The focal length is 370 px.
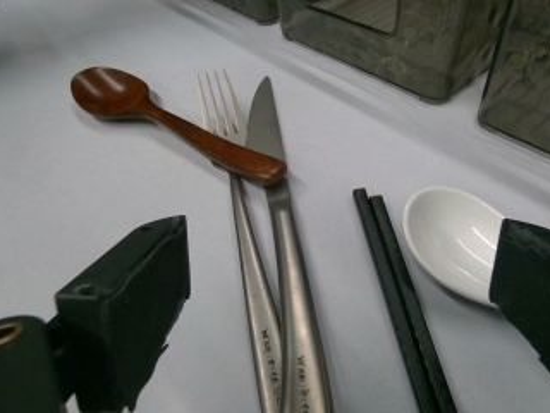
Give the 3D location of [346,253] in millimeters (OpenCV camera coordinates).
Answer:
(30, 20, 155)

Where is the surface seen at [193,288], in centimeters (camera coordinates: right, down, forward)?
(-3.3, 3.4, 15.7)

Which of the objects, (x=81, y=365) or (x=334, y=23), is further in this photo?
(x=334, y=23)

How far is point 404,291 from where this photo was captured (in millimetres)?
136

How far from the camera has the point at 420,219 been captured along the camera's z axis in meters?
0.139

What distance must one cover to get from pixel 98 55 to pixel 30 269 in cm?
21.3

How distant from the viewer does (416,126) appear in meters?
0.200

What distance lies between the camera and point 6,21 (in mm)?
408

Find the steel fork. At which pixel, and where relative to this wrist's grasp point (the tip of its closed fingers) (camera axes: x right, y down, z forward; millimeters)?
[243, 250], offset (-30, 12, 51)

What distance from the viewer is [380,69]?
227 mm

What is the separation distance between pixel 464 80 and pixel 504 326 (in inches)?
5.78

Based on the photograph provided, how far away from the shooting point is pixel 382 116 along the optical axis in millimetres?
210

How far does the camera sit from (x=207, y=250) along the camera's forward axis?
0.168 m

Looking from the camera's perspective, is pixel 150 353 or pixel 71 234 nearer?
pixel 150 353

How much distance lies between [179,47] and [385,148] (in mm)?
206

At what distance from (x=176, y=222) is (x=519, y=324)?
7.8 cm

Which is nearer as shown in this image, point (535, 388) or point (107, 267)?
point (107, 267)

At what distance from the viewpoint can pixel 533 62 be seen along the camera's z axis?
0.154 metres
